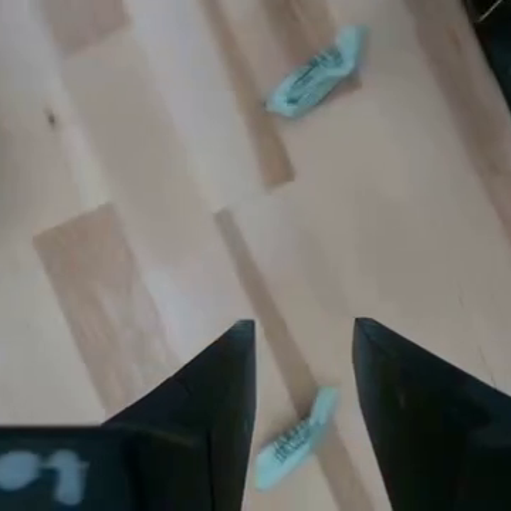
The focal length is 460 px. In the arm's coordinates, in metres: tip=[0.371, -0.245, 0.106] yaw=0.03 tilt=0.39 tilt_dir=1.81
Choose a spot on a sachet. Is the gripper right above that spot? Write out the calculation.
Sachet: at (293, 435)
Going straight down, the gripper lands at: (310, 308)
Gap right in the picture ≈ -0.009 m
Gap up in the picture ≈ -0.061 m
Picture right, in the arm's axes = (cos(yaw), sin(yaw)) = (cos(0.03), sin(0.03)) = (1.000, 0.030)
Picture up, in the arm's axes = (-sin(yaw), cos(yaw)) = (-0.030, 1.000)
Move = gap right × picture right + gap up × picture up = -0.009 × (1.000, 0.030) + (-0.061) × (-0.030, 1.000) = (-0.007, -0.061) m
Target = tip + move = (0.371, -0.245) + (-0.007, -0.061) = (0.364, -0.306) m
Distance to move = √((-0.007)² + (-0.061)²) = 0.061 m
Lined up (within 0.02 m)? 0.061 ≥ 0.02, so no
